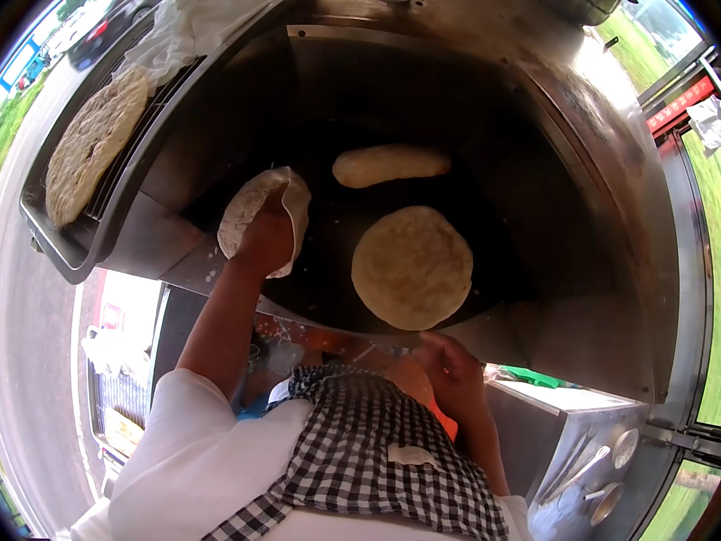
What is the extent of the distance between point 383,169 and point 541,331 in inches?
16.24

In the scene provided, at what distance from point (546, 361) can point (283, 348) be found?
1.136 metres

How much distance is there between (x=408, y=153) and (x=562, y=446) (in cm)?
96.6

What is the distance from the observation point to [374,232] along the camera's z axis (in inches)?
18.00

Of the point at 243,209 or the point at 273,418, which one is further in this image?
the point at 243,209

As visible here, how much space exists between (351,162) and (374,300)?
23.2cm

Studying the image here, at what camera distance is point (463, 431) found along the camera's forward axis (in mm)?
309

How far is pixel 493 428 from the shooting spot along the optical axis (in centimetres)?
30.6

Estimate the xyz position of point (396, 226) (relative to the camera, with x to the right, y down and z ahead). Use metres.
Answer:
(0.060, -0.074, 0.458)

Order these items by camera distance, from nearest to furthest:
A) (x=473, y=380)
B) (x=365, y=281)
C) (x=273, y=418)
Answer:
(x=273, y=418) → (x=473, y=380) → (x=365, y=281)

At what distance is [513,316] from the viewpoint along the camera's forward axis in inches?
18.37

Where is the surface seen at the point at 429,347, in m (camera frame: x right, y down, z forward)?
(0.094, 0.105, 0.361)

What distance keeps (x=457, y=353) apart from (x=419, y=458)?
163 millimetres

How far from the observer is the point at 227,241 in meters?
0.457

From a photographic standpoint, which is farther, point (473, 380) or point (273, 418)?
point (473, 380)

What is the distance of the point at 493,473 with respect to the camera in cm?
29.1

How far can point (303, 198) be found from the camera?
0.441 m

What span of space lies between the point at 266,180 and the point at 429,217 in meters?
0.302

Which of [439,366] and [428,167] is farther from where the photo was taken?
[428,167]

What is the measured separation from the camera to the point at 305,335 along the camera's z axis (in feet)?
3.884

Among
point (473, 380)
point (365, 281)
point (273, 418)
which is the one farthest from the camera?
point (365, 281)

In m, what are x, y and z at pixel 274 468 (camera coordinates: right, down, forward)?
(-0.063, 0.142, 0.156)

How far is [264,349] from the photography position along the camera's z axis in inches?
49.36
